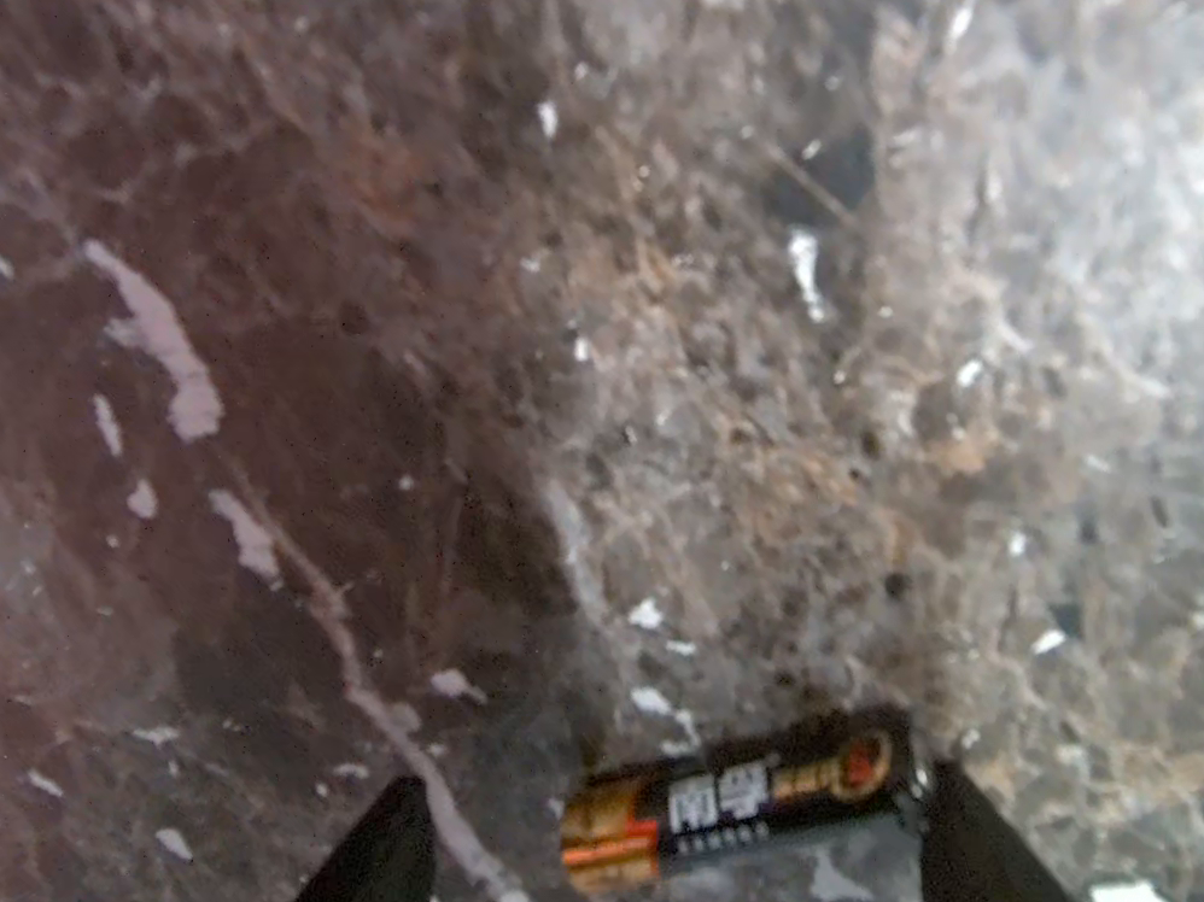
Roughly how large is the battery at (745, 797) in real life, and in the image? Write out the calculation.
Actual size ≈ 4.4 cm
Opposite edges: (560, 837), (922, 759)
Apparent size = √((922 - 560)² + (837 - 759)²) = 370 px
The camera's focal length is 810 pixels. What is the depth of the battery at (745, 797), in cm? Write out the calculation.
Depth = focal length · actual size / apparent size = 810 · 4.4 / 370 = 9.6 cm
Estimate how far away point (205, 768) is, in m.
0.11
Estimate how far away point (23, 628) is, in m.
0.10
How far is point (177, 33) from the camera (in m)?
0.07
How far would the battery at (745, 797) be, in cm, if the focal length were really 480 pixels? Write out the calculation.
Depth = focal length · actual size / apparent size = 480 · 4.4 / 370 = 5.7 cm
